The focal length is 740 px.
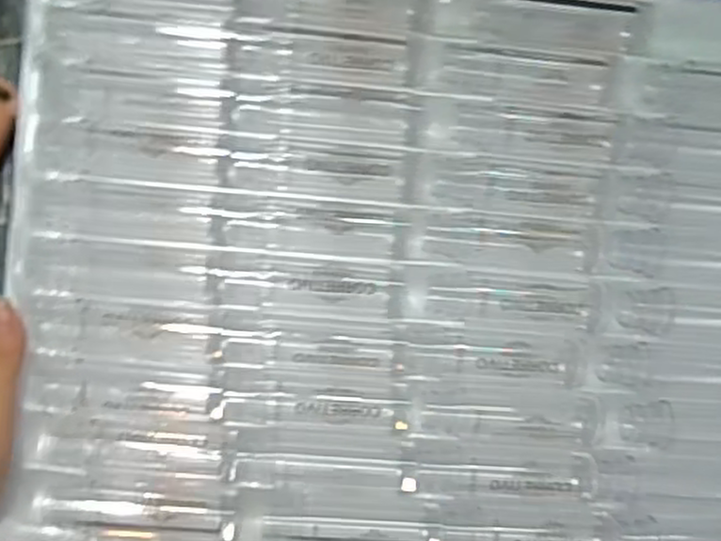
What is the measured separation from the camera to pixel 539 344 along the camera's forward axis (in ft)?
1.205

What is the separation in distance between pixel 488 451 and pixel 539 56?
0.202 m

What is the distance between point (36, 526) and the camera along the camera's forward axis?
13.25 inches

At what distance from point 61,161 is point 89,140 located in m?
0.021

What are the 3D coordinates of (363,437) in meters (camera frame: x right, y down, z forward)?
(0.002, 0.087, 0.363)

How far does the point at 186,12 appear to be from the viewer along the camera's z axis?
380 mm

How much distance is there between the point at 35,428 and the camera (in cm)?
35.1

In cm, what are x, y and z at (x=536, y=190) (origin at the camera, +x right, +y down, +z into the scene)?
(8.6, -3.6, 36.8)

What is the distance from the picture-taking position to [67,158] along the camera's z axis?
0.362 metres

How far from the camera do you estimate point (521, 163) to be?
1.227ft

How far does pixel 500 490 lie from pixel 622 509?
6.9 cm

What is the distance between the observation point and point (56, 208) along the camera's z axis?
36.2cm

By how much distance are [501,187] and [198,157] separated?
148 mm

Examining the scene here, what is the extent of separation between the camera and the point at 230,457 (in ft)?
1.159

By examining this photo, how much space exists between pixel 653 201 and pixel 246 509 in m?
0.259

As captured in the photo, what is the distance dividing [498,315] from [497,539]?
11.1cm

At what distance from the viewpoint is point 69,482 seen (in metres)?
0.347

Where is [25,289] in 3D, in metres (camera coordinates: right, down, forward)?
(-0.160, 0.011, 0.352)
